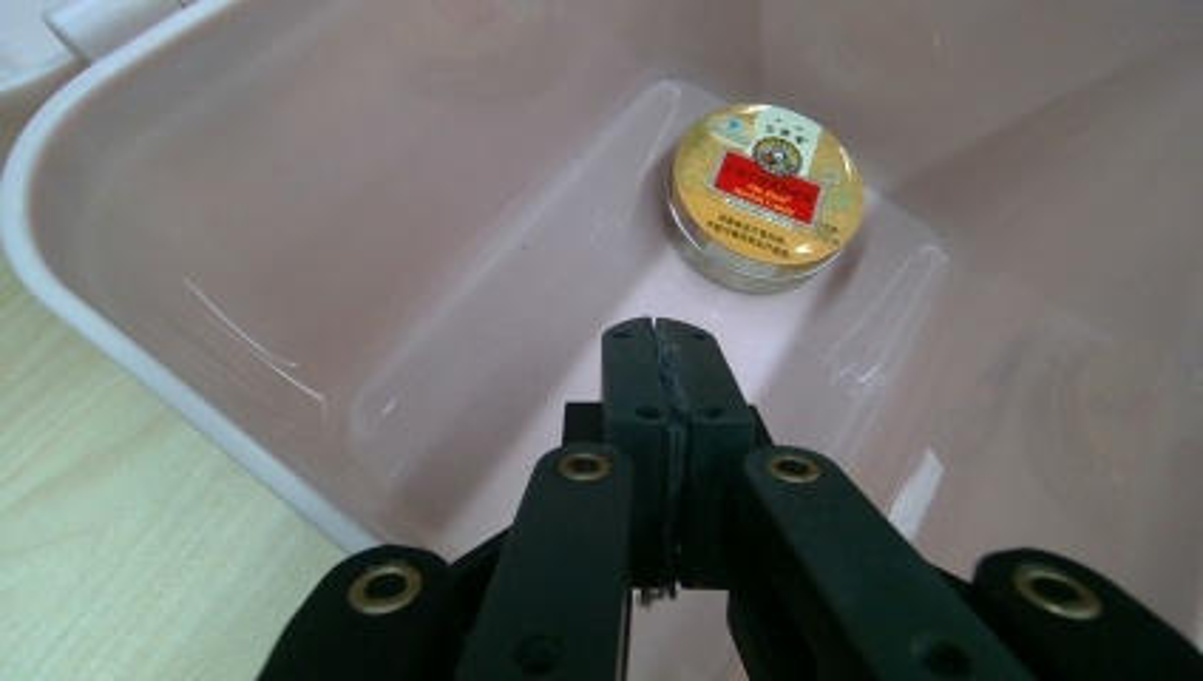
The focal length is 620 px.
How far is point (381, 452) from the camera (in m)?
0.191
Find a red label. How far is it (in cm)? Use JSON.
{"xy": [787, 194], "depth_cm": 21.5}
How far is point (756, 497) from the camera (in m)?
0.070
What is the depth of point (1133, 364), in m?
0.227
